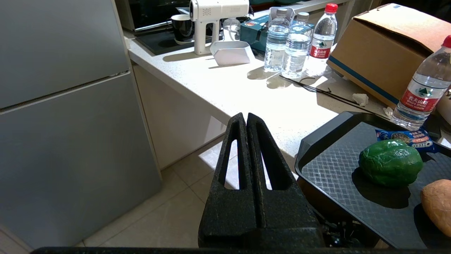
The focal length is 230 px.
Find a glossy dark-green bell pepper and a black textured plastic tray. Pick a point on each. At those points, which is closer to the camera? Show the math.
Glossy dark-green bell pepper: at (390, 167), depth ~ 40.1 cm
Black textured plastic tray: at (338, 165), depth ~ 45.3 cm
Depths: 40.1 < 45.3
Closer to the camera: glossy dark-green bell pepper
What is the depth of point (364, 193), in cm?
40.7
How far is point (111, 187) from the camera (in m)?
1.09
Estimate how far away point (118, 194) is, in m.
1.14
